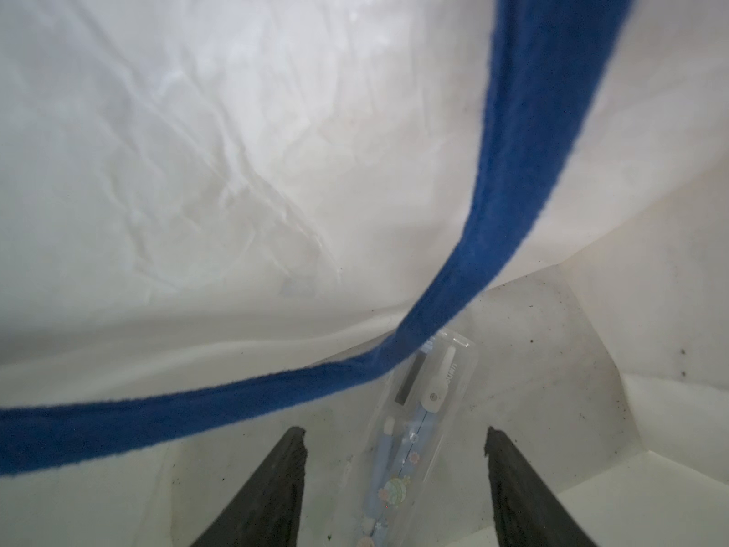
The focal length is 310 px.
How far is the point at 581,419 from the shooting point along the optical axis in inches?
7.10

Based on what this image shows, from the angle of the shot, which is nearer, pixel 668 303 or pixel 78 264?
pixel 78 264

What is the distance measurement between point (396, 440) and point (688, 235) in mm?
169

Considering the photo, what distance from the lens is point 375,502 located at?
18.2 cm

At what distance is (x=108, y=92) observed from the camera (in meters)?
0.057

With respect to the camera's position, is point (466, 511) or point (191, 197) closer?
point (191, 197)

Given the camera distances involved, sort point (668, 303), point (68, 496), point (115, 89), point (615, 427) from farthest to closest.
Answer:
1. point (615, 427)
2. point (68, 496)
3. point (668, 303)
4. point (115, 89)

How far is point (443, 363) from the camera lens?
0.620ft

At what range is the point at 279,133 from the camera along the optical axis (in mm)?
69

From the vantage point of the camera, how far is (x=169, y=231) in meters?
0.078

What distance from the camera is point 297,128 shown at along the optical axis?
2.64 inches

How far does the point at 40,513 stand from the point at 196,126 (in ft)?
0.572

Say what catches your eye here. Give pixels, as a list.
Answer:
- blue handle [493, 238]

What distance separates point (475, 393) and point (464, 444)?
30 millimetres

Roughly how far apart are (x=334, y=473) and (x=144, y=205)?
0.586 feet

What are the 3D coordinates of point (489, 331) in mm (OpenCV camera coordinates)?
(86, 37, 201)

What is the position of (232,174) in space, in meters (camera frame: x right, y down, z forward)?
(-0.031, -0.022, 0.077)

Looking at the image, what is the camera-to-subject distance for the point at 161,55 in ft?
0.179
